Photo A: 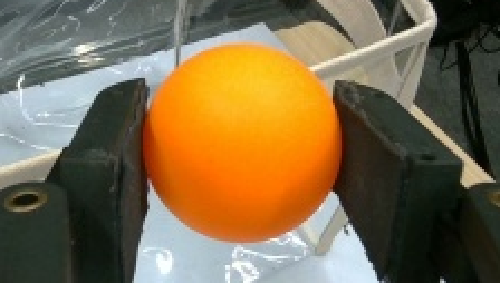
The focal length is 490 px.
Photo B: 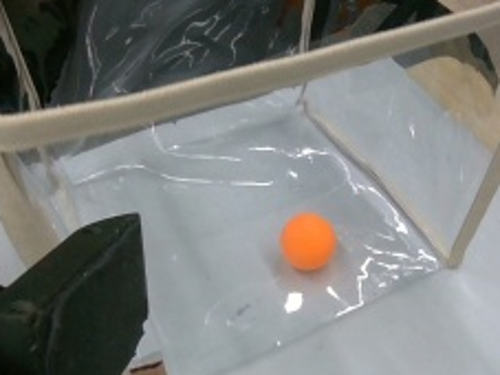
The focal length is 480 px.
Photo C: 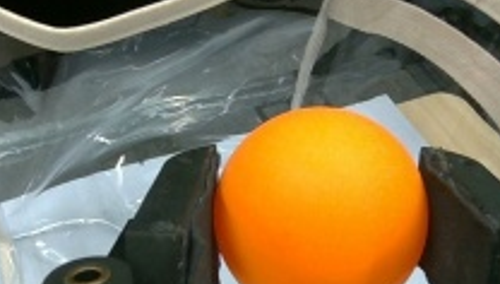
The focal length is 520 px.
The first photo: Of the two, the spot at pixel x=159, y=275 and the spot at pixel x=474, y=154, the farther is the spot at pixel x=474, y=154.
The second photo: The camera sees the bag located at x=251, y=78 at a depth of 155 mm.
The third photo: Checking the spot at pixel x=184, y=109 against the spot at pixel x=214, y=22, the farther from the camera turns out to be the spot at pixel x=184, y=109.
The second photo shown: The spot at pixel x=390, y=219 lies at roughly 375 mm from the camera.
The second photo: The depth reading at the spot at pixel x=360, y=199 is 390 mm.
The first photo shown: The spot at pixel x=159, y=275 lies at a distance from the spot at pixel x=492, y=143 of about 1288 mm.
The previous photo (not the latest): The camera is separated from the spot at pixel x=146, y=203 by 396 mm.
